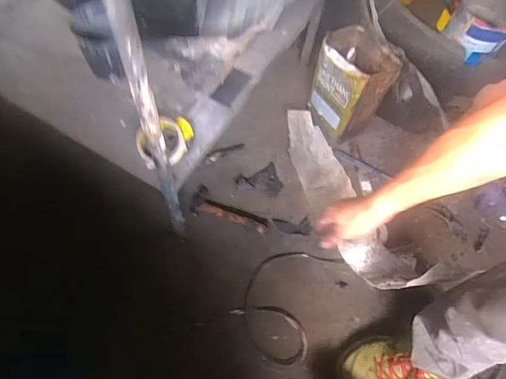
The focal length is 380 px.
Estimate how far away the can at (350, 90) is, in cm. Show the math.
Edge pixels: (388, 43), (326, 137)
Physical size across the line of sight: about 28.7 cm
Apparent size = sqrt((388 - 326)^2 + (137 - 43)^2) = 113 px
Distance = focal length * physical size / apparent size = 380 * 28.7 / 113 = 96.5 cm
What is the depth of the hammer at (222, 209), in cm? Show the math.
Edge pixels: (192, 194), (264, 233)
Physical size across the line of sight: about 20.3 cm
Apparent size = sqrt((264 - 192)^2 + (233 - 194)^2) = 82 px
Distance = focal length * physical size / apparent size = 380 * 20.3 / 82 = 94.1 cm
